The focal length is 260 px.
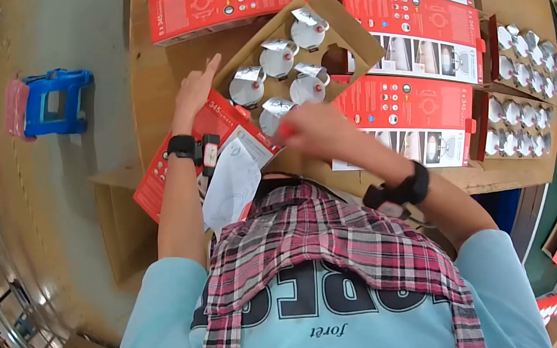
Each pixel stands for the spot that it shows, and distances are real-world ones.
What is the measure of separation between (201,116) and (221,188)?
0.453 feet

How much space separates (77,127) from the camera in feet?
3.929

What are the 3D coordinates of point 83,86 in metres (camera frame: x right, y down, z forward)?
(-1.071, -0.476, 1.090)

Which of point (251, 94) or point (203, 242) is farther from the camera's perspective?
point (251, 94)

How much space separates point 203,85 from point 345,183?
350mm

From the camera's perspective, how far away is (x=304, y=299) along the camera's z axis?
17.8cm

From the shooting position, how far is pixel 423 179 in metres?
0.286

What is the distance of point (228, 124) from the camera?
44.7 cm

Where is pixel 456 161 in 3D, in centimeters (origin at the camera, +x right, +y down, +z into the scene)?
(37.9, -2.7, 46.8)

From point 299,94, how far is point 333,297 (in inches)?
13.68

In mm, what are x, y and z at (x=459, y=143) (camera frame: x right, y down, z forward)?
(381, -65, 459)

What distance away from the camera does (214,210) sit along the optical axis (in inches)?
18.60

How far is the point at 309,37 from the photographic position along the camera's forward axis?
41.3 centimetres

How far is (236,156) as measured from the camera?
454mm

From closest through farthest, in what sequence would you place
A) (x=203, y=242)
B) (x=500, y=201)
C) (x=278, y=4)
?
(x=203, y=242), (x=278, y=4), (x=500, y=201)

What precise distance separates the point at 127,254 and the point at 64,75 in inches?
38.64

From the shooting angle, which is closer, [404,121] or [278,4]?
[278,4]

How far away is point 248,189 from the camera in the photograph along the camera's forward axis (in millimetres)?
461

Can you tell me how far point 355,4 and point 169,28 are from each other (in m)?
0.353

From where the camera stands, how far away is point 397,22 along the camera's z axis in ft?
1.312

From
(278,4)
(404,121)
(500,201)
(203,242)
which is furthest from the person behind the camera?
(500,201)

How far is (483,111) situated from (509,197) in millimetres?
927

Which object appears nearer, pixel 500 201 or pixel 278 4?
pixel 278 4
